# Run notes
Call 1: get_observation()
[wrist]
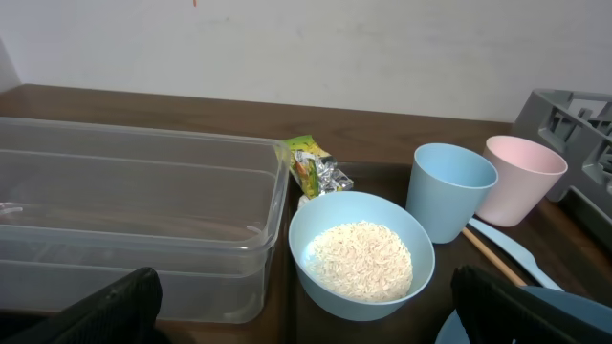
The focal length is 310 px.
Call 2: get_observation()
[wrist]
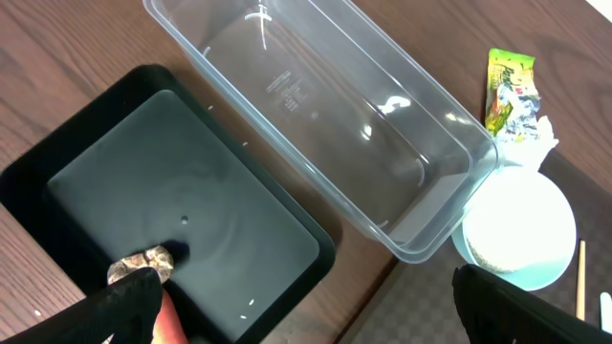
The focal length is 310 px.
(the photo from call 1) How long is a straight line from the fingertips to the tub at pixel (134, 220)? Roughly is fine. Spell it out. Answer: twenty-eight centimetres
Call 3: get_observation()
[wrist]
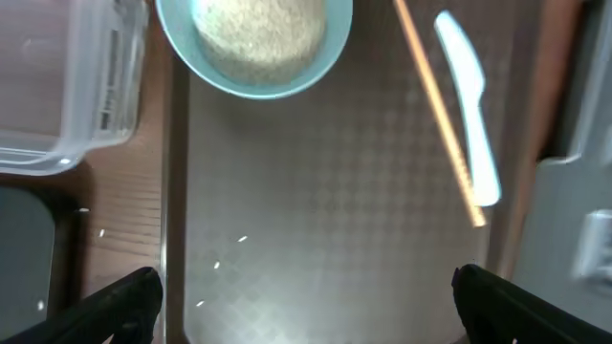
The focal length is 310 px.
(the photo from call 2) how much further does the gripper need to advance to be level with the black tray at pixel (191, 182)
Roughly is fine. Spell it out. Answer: twenty-one centimetres
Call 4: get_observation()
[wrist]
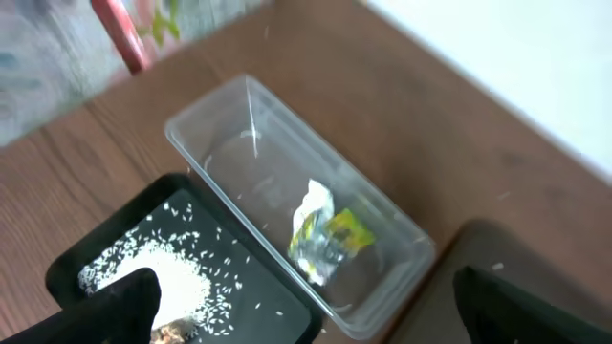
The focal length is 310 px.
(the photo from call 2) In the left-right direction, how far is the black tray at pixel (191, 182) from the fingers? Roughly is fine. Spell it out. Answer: twelve centimetres left
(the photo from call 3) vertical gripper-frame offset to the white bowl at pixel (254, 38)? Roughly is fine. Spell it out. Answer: six centimetres up
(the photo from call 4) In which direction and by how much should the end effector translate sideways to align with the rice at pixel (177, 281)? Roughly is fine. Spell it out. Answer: sixteen centimetres left
